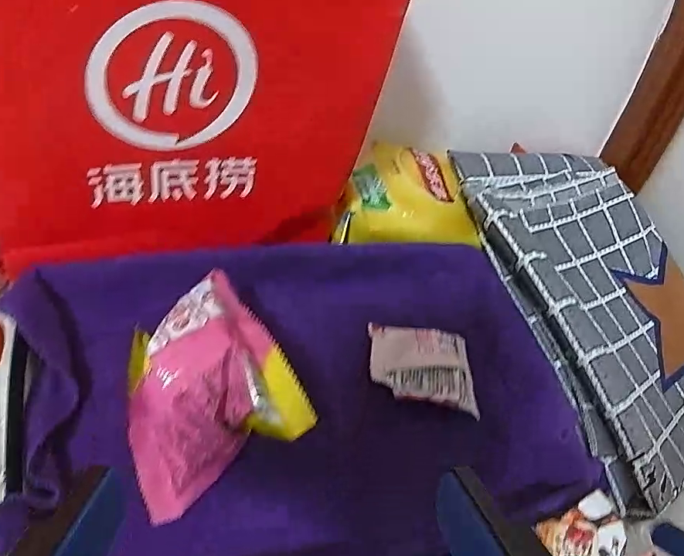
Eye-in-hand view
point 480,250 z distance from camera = 37cm.
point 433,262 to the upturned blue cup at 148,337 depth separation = Not in the image.
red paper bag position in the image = 173,42
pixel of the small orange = Can't see any small orange.
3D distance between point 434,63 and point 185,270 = 29cm.
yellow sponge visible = No.
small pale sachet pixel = 424,370
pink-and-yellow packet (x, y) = 204,405
